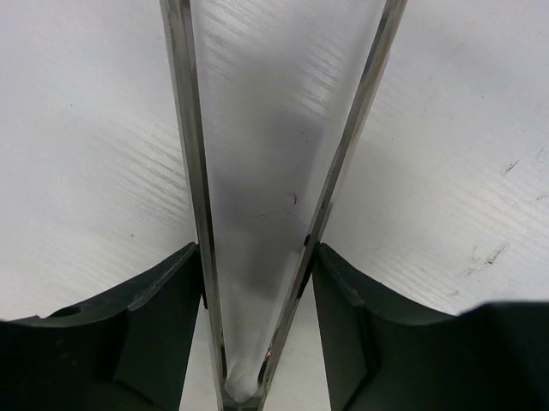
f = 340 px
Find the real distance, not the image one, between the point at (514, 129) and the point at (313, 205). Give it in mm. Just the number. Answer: 84
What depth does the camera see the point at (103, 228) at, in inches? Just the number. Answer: 5.7
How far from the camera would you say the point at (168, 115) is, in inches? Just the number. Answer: 5.0
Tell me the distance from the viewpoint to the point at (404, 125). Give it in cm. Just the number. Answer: 12.9
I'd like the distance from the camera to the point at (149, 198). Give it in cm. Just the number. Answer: 14.0
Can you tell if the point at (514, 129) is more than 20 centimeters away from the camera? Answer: no
